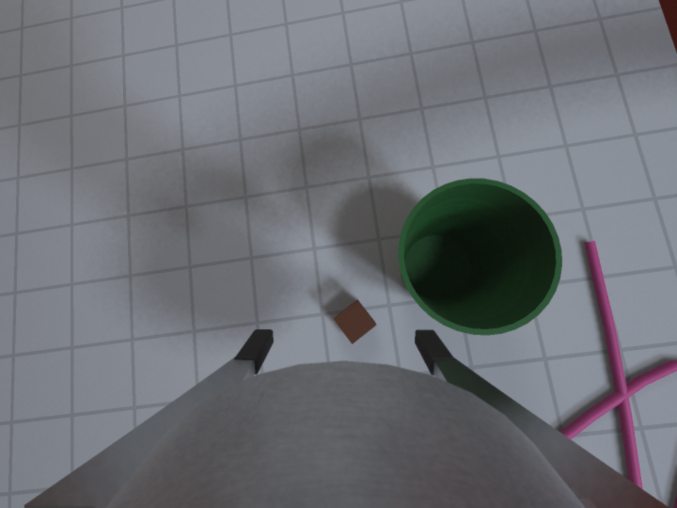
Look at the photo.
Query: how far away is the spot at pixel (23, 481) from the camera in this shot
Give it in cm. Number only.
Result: 23.2
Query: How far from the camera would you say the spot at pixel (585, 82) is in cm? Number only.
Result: 24.0
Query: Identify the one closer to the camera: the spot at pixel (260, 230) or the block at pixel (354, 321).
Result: block at pixel (354, 321)
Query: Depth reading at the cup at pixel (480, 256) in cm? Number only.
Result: 20.9
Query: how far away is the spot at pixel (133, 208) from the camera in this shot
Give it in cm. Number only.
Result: 25.6
